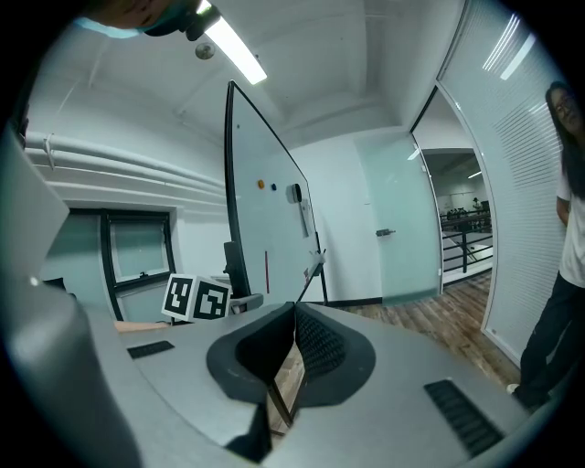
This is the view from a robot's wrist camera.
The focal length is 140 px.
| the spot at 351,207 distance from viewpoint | 1.77 meters. |
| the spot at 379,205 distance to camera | 1.63 meters. |
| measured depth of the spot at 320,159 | 1.89 meters. |
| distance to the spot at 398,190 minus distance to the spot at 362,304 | -0.26 meters. |
